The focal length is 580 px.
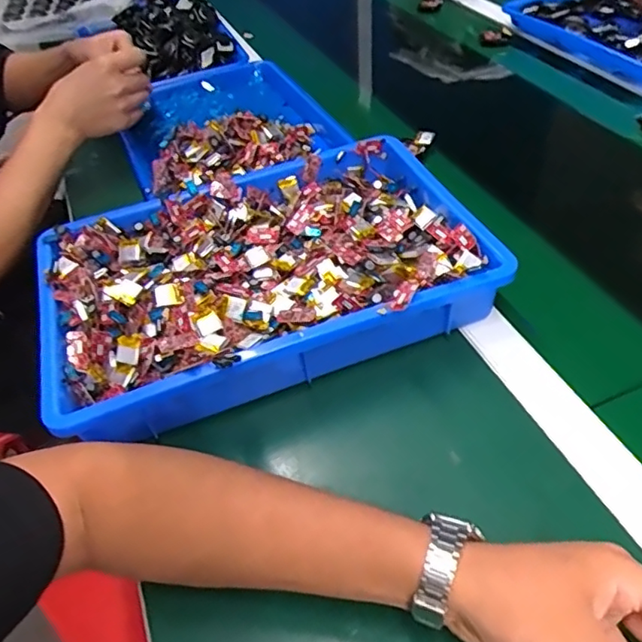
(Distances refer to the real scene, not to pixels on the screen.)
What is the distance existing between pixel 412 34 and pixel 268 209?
33.55 inches

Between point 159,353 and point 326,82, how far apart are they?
1.195 meters

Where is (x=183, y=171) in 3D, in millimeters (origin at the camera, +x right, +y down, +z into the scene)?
(-155, -169, 658)

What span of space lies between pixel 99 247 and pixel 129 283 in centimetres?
6.5

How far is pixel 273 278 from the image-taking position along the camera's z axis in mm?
504

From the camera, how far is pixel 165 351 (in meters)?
0.435

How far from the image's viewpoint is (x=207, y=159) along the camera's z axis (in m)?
0.646

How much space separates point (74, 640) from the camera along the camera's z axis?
0.641 meters

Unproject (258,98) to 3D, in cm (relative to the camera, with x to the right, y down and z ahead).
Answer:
(-9.1, -32.6, 85.1)

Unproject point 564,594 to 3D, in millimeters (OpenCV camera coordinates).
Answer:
(115, 129, 274)

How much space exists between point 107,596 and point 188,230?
423 millimetres

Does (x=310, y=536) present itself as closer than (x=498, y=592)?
No

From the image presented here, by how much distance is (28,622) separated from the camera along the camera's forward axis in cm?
101.9

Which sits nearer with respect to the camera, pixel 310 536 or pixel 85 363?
pixel 310 536

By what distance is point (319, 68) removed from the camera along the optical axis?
1.419m

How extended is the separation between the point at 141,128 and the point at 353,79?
34.55 inches

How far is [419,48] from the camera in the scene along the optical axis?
3.975 ft

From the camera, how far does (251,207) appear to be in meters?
0.577

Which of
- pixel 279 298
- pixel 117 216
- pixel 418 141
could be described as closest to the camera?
pixel 279 298

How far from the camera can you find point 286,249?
52.3 cm

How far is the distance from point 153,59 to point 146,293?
0.517 metres

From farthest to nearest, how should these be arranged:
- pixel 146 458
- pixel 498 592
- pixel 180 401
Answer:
pixel 180 401
pixel 146 458
pixel 498 592

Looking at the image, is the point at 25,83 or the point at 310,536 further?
the point at 25,83
